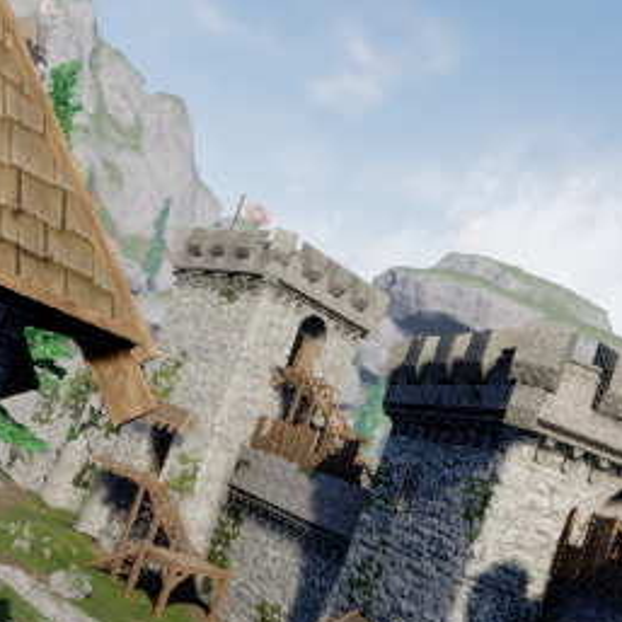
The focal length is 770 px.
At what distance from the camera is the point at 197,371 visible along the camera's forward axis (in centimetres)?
5002

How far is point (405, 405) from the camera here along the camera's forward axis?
3254 centimetres

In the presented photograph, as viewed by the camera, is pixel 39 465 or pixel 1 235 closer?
pixel 1 235

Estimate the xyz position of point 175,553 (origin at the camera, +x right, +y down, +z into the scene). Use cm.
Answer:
(-785, 1396, 4233)

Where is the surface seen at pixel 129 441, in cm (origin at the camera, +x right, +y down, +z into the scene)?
(-1278, 924, 5197)

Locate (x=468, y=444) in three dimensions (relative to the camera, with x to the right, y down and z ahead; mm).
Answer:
(5311, 4808, 27619)

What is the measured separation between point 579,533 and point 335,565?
1478cm

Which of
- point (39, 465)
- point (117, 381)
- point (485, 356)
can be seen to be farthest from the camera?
point (39, 465)

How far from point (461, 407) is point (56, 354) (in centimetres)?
1708

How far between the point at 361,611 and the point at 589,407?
11680 mm

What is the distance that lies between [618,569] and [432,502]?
7.19 metres

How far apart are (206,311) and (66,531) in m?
17.4

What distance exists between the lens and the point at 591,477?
1006 inches

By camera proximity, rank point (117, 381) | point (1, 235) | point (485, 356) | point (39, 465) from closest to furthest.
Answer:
point (1, 235) < point (117, 381) < point (485, 356) < point (39, 465)

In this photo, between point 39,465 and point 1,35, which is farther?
point 39,465

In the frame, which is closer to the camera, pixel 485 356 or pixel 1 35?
pixel 1 35

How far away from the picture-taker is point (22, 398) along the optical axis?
70.1 m

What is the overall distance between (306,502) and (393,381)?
9.86 m

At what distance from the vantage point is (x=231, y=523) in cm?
4645

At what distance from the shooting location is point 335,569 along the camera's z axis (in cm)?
3698

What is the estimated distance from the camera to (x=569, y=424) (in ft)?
82.4

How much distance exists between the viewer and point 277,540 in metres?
41.8

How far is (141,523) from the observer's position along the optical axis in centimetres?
4766
